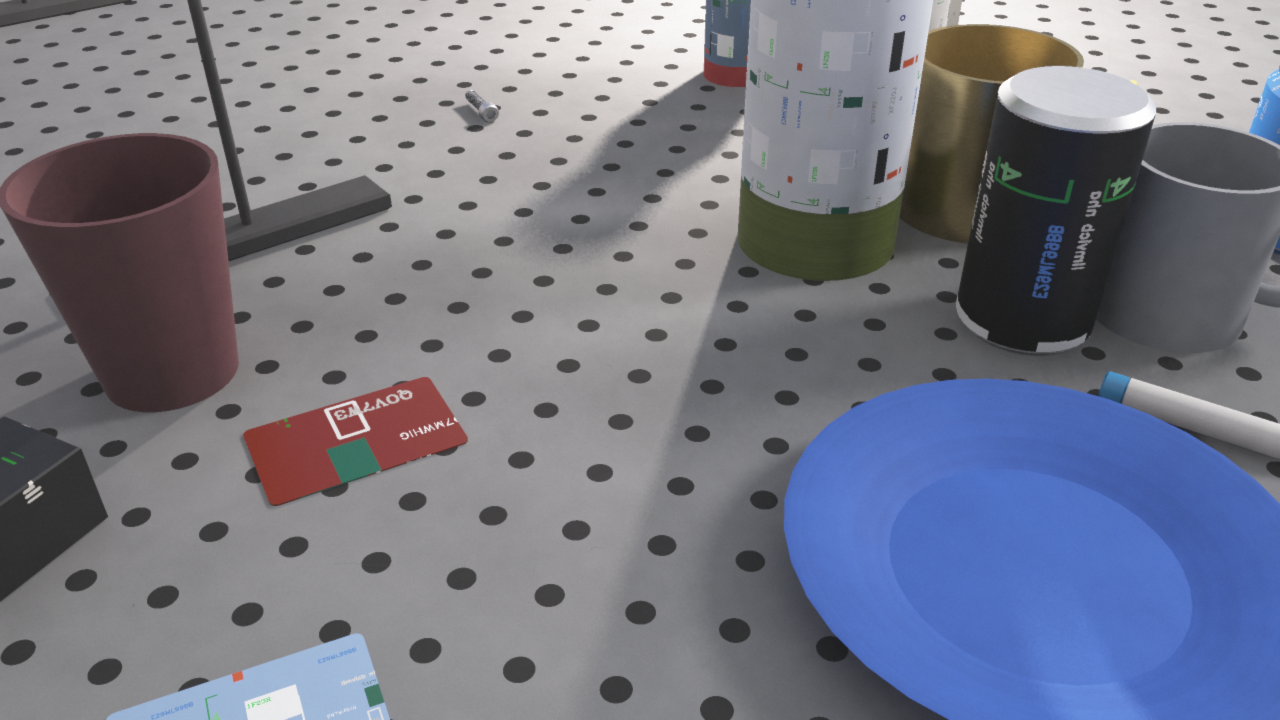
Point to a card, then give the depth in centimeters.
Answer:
[352, 440], 47.9 centimeters

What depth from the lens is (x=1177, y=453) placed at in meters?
0.447

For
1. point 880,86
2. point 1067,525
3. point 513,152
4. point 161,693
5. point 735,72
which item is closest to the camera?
point 161,693

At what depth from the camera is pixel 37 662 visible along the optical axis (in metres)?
0.384

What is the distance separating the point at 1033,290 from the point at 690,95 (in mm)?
353

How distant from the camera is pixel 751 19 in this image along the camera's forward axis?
1.782 feet

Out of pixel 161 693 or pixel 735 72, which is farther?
pixel 735 72

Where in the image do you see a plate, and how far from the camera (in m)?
[1040,556], 0.419 m

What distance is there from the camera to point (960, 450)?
1.517 feet

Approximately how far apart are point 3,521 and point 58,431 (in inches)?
3.78

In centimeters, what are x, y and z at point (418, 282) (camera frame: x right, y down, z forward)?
(-11.8, -4.1, 58.5)

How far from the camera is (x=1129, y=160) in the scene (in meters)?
0.471

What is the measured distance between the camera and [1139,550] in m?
0.421

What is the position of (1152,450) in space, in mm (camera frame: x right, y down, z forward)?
(210, 37, 451)

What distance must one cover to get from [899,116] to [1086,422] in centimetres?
17.6

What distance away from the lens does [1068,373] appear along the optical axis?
0.519 meters

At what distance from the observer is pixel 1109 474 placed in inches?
17.73

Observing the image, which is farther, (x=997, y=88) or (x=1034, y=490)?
(x=997, y=88)

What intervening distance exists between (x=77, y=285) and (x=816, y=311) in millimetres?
338
